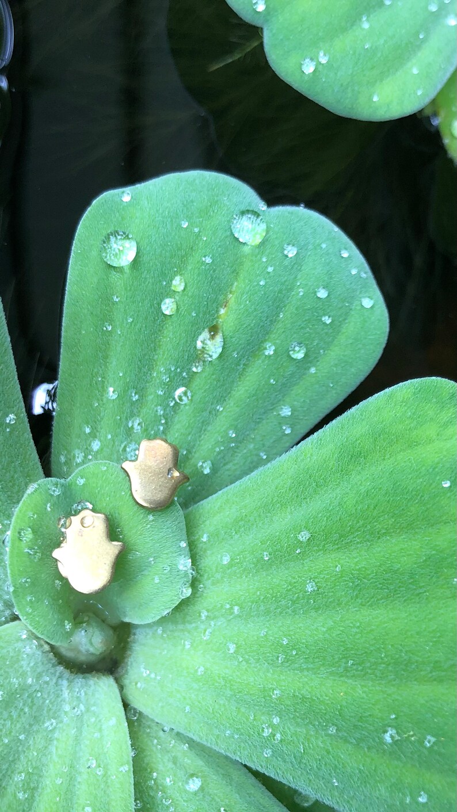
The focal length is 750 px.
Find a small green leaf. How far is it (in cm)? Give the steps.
Position in the image: (209, 328)
Edge pixels: (60, 389), (367, 267)
Span in the image = sqrt((367 - 60)^2 + (389 - 267)^2) = 330 px
True span ≈ 4.1 cm
Distance from the camera = focal length * true span / span in the image = 750 * 4.1 / 330 = 9.3 cm
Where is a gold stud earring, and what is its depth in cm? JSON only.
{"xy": [88, 552], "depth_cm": 8.3}
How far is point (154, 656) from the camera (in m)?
0.090
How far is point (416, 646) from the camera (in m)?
0.083
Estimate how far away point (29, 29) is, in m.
0.125
